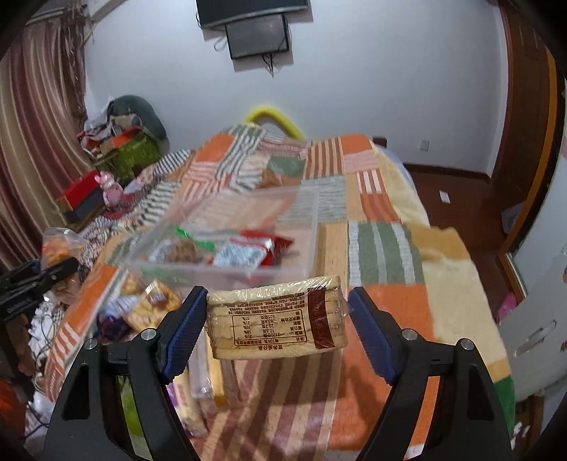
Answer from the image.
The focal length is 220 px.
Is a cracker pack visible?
yes
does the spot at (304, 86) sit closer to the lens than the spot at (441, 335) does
no
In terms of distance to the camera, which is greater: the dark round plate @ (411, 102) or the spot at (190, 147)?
There isn't a dark round plate in this view.
